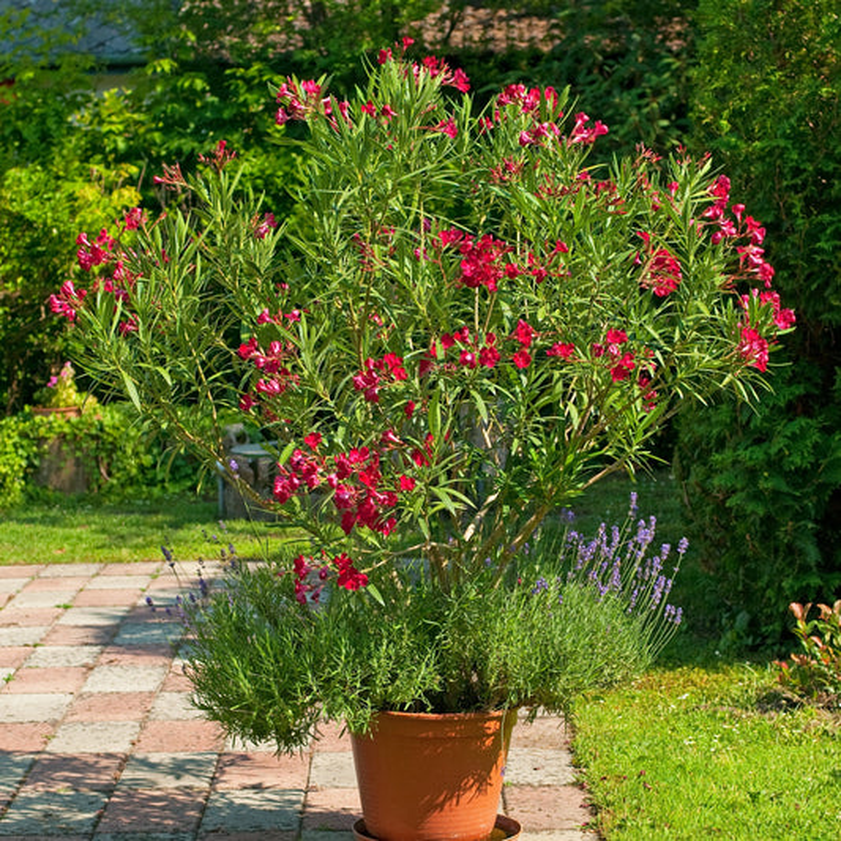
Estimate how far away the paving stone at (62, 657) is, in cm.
1162.1
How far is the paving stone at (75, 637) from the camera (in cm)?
1225.8
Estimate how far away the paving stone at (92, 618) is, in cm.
1295.0
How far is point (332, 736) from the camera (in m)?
9.53
